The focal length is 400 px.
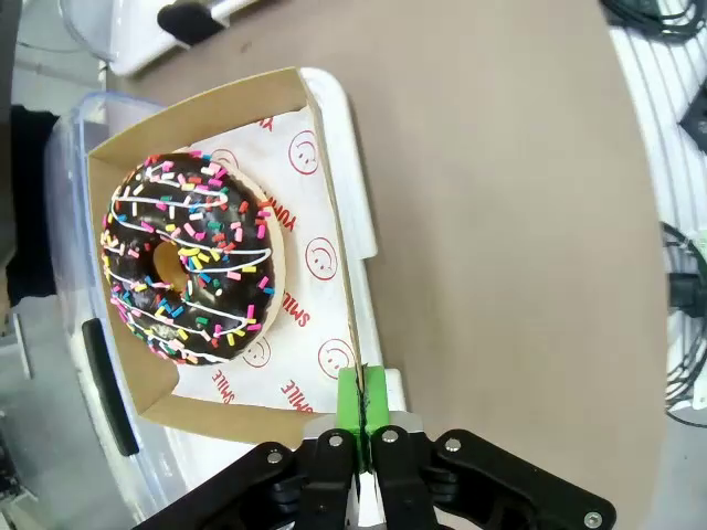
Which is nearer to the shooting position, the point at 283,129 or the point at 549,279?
the point at 283,129

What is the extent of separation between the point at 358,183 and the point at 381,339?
0.460 ft

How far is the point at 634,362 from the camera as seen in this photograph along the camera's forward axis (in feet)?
0.942

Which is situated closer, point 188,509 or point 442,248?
point 188,509

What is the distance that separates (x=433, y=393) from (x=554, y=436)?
125mm

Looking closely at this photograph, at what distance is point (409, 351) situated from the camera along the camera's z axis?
35.2 centimetres

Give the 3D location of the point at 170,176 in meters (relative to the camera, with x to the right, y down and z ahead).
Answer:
(-0.075, -0.039, 0.150)

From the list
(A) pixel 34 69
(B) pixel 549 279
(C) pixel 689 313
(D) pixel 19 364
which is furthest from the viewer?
(D) pixel 19 364

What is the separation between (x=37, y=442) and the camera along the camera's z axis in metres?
2.406

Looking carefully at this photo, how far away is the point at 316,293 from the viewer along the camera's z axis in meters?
0.175

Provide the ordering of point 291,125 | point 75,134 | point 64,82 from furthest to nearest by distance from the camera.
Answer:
point 64,82 → point 75,134 → point 291,125

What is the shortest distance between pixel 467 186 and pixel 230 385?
0.241 m

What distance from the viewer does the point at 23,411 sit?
2.420 metres

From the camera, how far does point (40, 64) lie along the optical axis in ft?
4.890

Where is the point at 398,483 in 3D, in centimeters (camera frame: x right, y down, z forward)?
(1.0, 4.8, 8.1)

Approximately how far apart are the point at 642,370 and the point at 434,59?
0.336m

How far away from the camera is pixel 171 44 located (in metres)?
0.382

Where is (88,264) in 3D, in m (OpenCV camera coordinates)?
(-0.171, -0.003, 0.221)

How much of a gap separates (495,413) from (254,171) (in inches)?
11.54

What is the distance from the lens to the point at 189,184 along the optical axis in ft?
0.485

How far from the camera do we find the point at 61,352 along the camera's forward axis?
204.0 cm

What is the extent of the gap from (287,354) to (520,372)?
23.2 cm

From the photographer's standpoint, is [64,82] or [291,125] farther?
[64,82]
